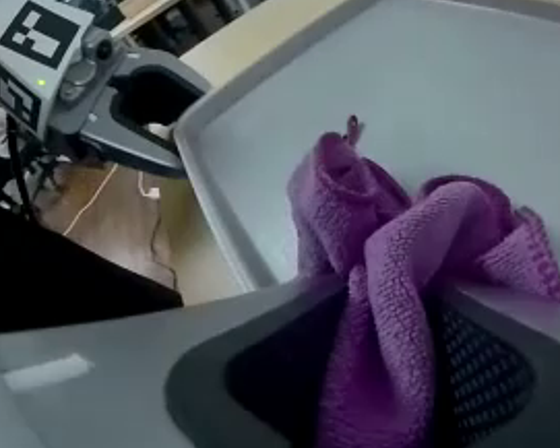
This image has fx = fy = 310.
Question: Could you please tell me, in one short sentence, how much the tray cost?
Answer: I can't tell the tray's price from this photo.

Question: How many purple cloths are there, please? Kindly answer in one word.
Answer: One

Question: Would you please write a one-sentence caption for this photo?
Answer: A robot gripper holds a purple cloth over a grey tray.

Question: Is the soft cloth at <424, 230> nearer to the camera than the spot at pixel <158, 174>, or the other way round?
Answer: The soft cloth at <424, 230>

